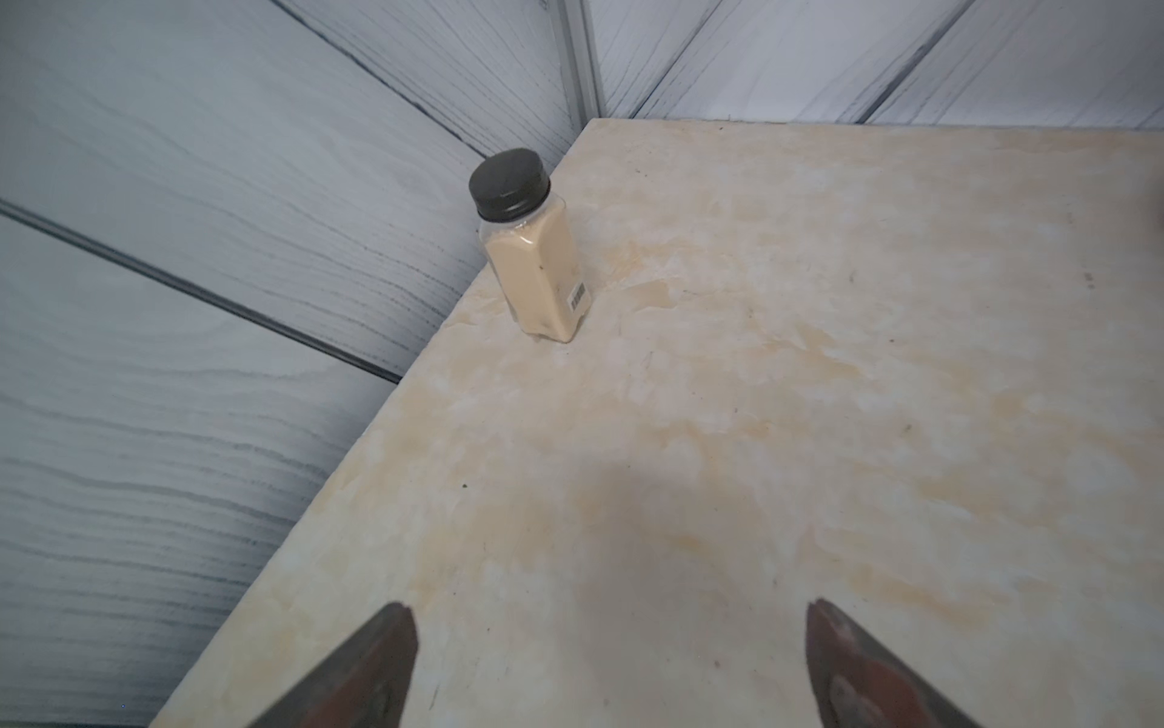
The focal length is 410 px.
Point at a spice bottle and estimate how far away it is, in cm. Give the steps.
Location: (531, 251)
Endpoints: (487, 261), (572, 235)
Size in the image = √((572 - 487)² + (261 - 235)²) = 89 px
Actual size ≈ 5.2 cm
Depth = focal length × actual size / size in the image = 410 × 5.2 / 89 = 24.0 cm
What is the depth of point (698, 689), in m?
0.175
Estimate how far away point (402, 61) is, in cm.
30.0
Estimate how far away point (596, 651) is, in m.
0.189
